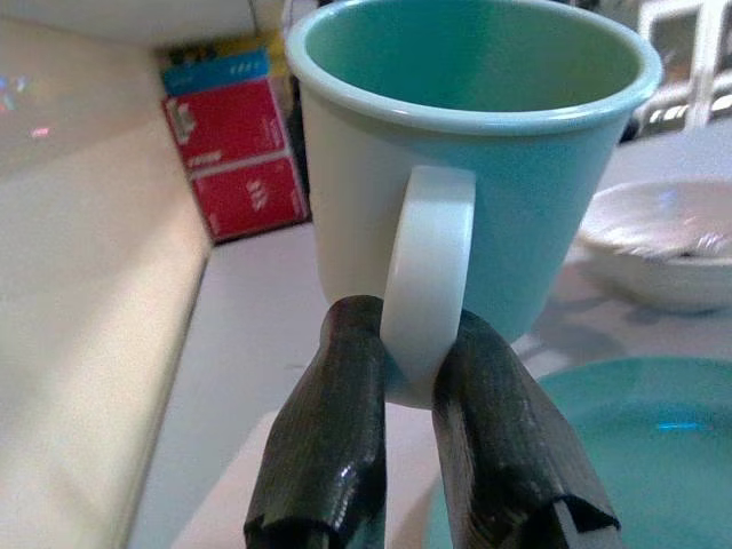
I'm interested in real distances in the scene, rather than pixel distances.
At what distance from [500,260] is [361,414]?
0.186ft

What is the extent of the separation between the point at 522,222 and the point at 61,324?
26.8 centimetres

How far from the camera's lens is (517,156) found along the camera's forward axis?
0.275ft

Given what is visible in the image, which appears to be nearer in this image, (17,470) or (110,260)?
(17,470)

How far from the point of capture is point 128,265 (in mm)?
376

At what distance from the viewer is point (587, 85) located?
4.77 inches

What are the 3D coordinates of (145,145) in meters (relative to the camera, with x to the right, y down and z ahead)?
(-0.249, -0.145, 0.512)

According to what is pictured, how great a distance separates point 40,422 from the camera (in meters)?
0.224

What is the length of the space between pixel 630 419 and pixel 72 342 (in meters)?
0.307

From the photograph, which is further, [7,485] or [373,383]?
[7,485]

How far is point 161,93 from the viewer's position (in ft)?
2.052

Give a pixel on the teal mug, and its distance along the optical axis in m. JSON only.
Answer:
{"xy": [479, 173], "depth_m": 0.085}

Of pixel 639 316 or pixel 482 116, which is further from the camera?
pixel 639 316

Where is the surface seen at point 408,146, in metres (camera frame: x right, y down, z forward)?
(0.007, -0.023, 0.083)

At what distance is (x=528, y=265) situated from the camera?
0.366ft

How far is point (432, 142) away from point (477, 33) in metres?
0.074

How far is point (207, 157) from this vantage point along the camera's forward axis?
64.0 cm

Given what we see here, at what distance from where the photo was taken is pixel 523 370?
71 millimetres
